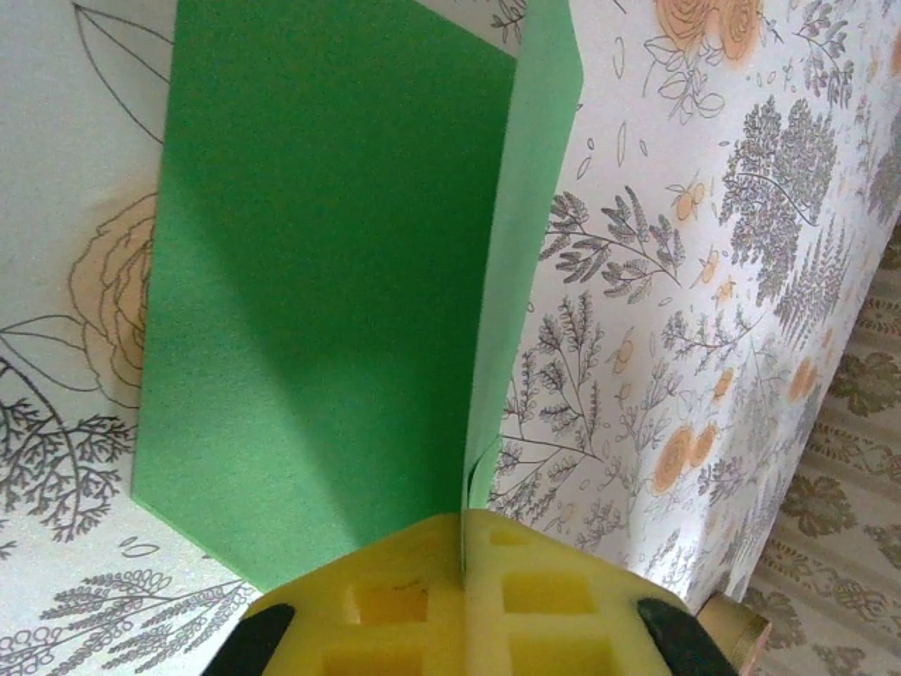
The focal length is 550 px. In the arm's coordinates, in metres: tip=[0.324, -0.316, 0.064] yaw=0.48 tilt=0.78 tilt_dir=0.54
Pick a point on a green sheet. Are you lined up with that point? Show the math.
Green sheet: pixel (335, 127)
Spot straight below the gripper: (328, 441)
Gap right in the picture ≈ 0.009 m
Gap up in the picture ≈ 0.065 m
Picture right, in the arm's axes = (cos(yaw), sin(yaw)) = (cos(0.48), sin(0.48)) = (0.887, 0.462)
Picture up, in the arm's axes = (-sin(yaw), cos(yaw)) = (-0.462, 0.887)
Move = gap right × picture right + gap up × picture up = 0.009 × (0.887, 0.462) + 0.065 × (-0.462, 0.887) = (-0.022, 0.062) m
New position = tip + move = (0.324, -0.316) + (-0.022, 0.062) = (0.302, -0.254) m
Distance to move = √((-0.022)² + 0.062²) = 0.066 m
Lined up (within 0.02 m)? 0.066 ≥ 0.02, so no
